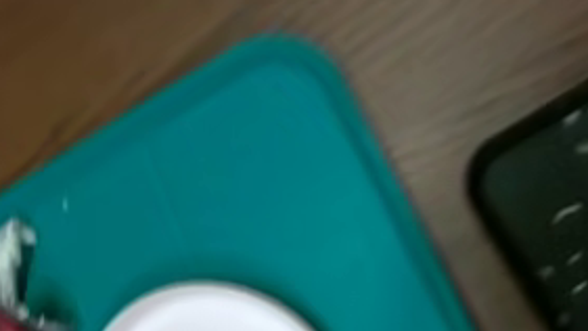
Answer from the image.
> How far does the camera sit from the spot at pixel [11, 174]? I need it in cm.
47.5 cm
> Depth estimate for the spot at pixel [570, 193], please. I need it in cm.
38.3 cm
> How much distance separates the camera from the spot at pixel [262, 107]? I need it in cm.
42.8 cm
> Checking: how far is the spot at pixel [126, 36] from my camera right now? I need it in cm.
45.4 cm
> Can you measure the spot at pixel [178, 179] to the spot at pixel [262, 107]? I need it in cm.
7.2 cm
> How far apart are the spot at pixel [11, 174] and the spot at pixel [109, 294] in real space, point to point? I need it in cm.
11.2 cm
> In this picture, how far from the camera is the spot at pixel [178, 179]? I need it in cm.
44.1 cm
